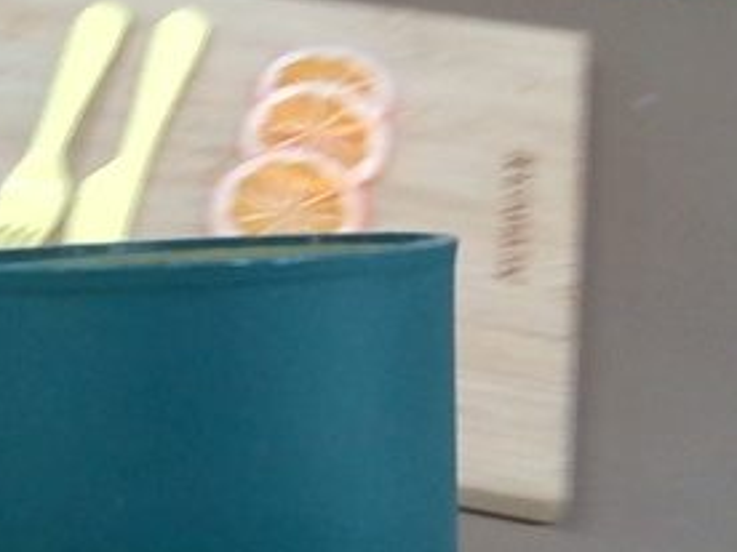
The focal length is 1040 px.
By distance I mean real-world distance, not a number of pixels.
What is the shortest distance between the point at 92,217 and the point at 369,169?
11.0 centimetres

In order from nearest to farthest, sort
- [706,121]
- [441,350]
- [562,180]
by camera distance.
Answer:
[441,350], [562,180], [706,121]

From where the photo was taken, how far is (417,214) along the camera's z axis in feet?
1.327

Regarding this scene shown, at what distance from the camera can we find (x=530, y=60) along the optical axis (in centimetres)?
47.1

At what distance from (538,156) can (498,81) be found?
0.047 meters

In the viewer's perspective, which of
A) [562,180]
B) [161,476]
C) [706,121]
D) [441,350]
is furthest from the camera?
[706,121]

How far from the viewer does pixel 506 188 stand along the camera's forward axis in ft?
1.372

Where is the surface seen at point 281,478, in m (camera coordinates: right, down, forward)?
(-0.010, 0.024, 0.122)

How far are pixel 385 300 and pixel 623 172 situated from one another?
34.3 centimetres

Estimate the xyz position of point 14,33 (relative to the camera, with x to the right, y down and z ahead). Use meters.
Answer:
(-0.161, -0.111, 0.457)

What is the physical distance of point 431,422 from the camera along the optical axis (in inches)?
5.41

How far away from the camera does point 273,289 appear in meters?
0.118

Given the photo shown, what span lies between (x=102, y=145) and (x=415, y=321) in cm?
30.6

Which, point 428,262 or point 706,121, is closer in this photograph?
point 428,262

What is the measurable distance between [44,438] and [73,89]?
334mm

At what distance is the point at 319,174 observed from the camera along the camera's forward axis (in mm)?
405

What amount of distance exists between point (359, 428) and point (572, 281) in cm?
27.6

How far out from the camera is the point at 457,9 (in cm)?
51.6

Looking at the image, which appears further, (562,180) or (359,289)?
(562,180)

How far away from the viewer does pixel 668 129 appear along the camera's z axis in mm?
471

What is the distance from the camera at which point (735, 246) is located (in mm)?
429

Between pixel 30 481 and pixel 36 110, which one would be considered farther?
pixel 36 110

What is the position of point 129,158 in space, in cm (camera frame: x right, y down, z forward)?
(-9.6, -4.7, 40.6)
